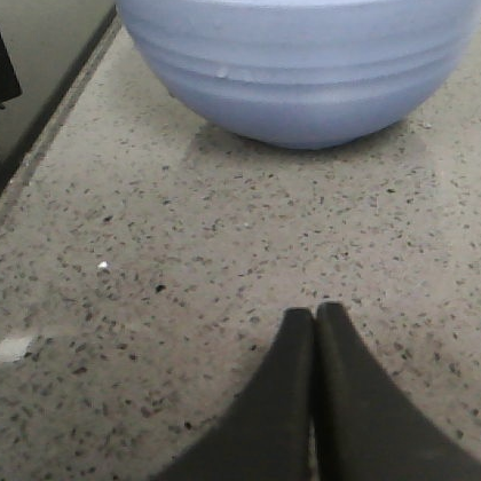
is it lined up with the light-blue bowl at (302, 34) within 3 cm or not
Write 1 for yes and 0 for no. 0
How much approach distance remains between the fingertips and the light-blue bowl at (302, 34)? 75 mm from the fingertips.
